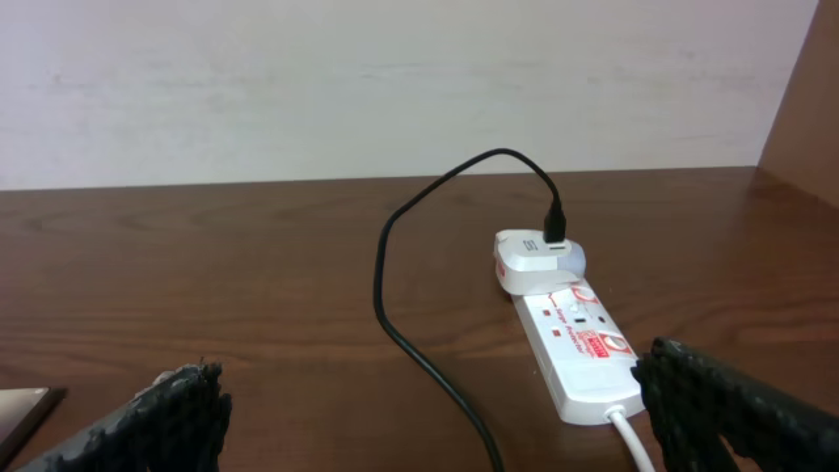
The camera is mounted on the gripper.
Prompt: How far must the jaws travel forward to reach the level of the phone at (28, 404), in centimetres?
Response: 13 cm

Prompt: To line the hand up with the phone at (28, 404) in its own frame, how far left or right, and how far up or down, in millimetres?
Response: 254 mm to the left, then 145 mm down

